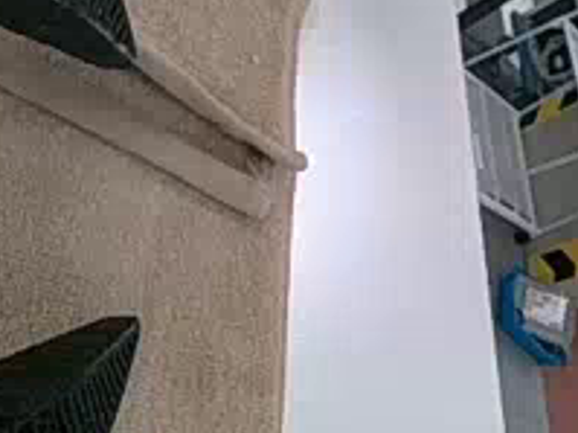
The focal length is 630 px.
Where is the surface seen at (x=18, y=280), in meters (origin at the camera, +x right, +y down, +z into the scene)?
(-0.092, 0.022, 0.233)

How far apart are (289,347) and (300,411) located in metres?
0.029

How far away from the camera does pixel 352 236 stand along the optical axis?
0.357 metres

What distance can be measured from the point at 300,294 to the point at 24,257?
0.129 meters

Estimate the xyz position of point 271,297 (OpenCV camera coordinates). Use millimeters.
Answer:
(-7, 36, 283)

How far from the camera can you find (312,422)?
0.957 feet

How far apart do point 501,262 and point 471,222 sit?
5.766 ft

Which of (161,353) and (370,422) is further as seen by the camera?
(370,422)

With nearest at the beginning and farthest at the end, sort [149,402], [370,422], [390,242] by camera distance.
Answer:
[149,402] < [370,422] < [390,242]

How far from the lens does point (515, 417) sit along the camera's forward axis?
183.2 centimetres

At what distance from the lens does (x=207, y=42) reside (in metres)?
0.308

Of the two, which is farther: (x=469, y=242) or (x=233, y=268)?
(x=469, y=242)

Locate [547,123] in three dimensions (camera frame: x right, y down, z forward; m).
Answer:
(1.012, -0.363, 2.346)

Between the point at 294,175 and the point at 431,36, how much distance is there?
0.258 m

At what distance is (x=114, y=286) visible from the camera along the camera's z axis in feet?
0.826

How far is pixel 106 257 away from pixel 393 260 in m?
0.178

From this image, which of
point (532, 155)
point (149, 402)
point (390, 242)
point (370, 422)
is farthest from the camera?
point (532, 155)

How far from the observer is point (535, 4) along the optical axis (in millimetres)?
3056

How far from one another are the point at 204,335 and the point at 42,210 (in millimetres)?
78

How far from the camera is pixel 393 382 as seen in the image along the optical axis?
33.5 cm

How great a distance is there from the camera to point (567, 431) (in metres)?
2.015

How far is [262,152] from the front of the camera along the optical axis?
0.986ft

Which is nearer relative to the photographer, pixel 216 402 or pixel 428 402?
pixel 216 402
